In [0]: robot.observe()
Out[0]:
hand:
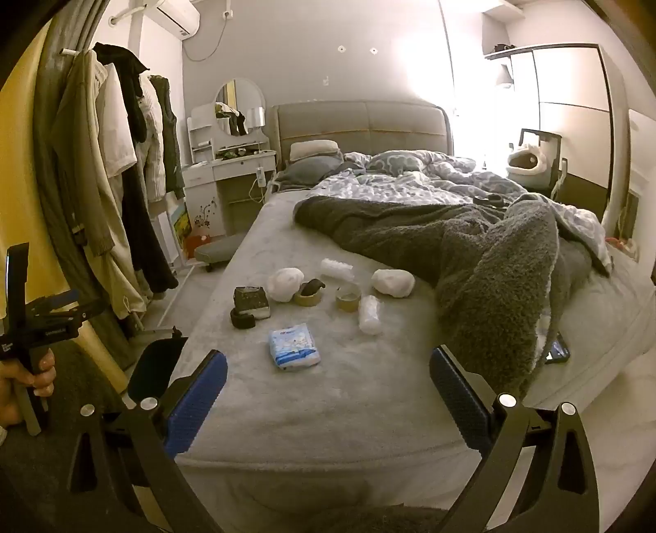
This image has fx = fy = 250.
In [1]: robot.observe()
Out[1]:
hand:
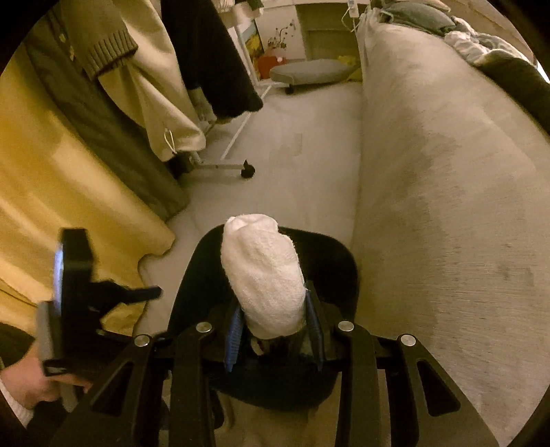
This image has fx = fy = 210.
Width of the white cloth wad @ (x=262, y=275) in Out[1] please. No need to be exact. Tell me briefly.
The true width of the white cloth wad @ (x=262, y=275) in Out[1] is 4 cm.
